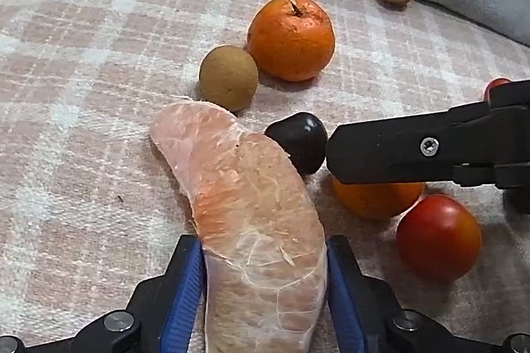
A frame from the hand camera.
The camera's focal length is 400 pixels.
Question: In a copy of this image mirrored top-to-bottom, is the large orange @ 290,40 to the right or left of the cherry tomato @ 437,234?
Answer: left

Question: After an up-down flip of the picture, where would the peeled pink pomelo segment sit relative to the cherry tomato @ 437,234: right or left?
Answer: left

Question: If pixel rows were numbered from the bottom of the photo upward, which of the cherry tomato @ 437,234 or the large orange @ 290,40 would sit on a higher-numbered row?
Answer: the large orange

Question: If each object's y is its pixel distance from the top edge of the image, which is nearer zero, the peeled pink pomelo segment or the large orange @ 290,40?
Answer: the large orange

